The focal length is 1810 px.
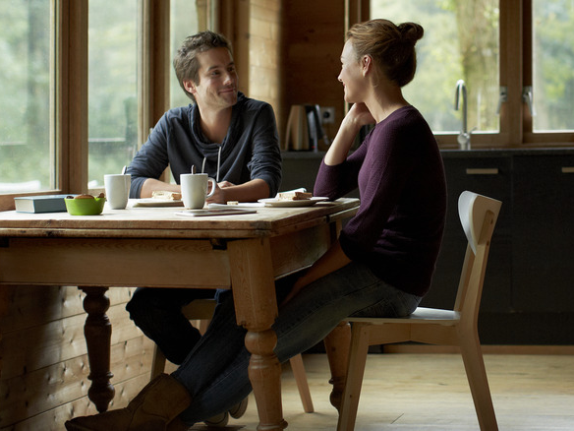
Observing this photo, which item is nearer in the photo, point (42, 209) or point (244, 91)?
point (42, 209)

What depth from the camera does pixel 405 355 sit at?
7.99 meters

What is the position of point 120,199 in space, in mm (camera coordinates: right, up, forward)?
(-414, 40, 4501)

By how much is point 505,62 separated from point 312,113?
101 cm

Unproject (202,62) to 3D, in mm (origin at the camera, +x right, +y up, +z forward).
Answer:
(-251, 456, 5407)

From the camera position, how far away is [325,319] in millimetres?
4272

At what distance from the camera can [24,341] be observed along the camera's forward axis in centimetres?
480

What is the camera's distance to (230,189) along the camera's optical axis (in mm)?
5042

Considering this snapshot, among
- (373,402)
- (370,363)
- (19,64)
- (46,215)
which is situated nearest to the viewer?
(46,215)

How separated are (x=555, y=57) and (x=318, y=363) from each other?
211cm

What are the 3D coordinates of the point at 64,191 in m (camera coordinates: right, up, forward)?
(-0.67, 0.07, 5.48)

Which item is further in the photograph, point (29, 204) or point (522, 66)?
point (522, 66)

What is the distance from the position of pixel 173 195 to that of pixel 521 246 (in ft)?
11.0

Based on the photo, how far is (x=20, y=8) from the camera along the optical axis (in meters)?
4.99

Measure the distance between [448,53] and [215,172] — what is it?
3.54 m

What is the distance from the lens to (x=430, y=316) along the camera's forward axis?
15.1ft

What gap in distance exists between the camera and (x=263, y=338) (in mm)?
3854

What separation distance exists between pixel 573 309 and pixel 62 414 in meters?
3.25

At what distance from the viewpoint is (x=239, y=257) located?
12.3 ft

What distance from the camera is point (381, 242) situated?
444cm

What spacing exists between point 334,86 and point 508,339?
1.66m

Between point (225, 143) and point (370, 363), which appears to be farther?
point (370, 363)

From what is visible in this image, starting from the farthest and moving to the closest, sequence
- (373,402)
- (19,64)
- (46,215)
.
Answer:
(373,402)
(19,64)
(46,215)
